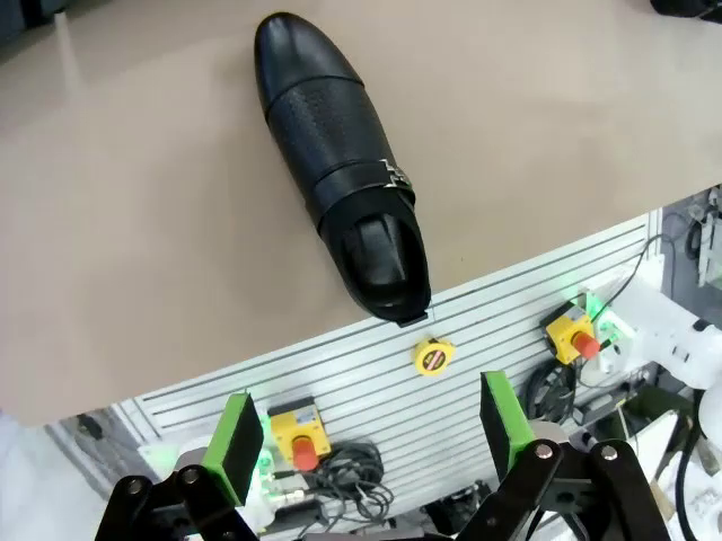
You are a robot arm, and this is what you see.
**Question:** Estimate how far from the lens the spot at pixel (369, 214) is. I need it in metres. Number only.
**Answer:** 0.29

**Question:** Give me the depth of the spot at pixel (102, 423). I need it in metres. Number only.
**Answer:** 1.36

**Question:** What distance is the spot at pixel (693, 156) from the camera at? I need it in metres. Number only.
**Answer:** 0.46

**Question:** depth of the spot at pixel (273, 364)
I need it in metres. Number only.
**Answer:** 0.59

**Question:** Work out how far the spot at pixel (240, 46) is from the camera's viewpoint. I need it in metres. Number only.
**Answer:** 0.29

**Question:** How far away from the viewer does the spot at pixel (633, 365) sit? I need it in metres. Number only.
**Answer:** 0.68

